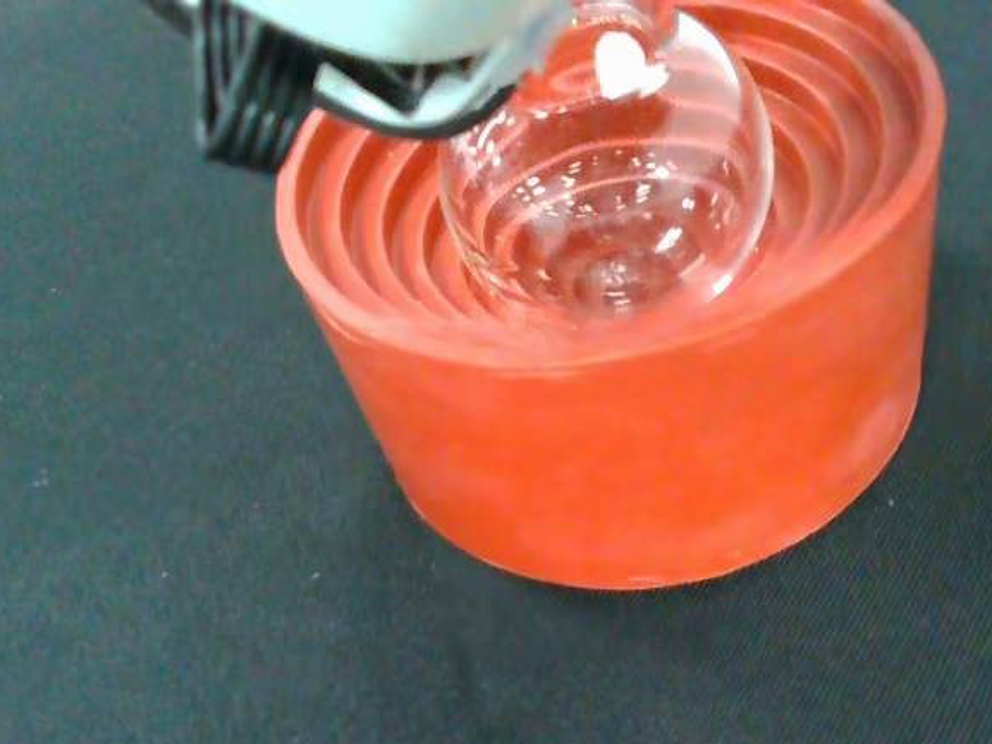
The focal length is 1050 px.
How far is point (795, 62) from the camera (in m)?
0.162
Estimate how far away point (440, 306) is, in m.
0.154
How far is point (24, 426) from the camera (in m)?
0.206
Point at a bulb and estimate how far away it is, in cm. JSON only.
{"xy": [607, 196], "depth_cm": 14.8}
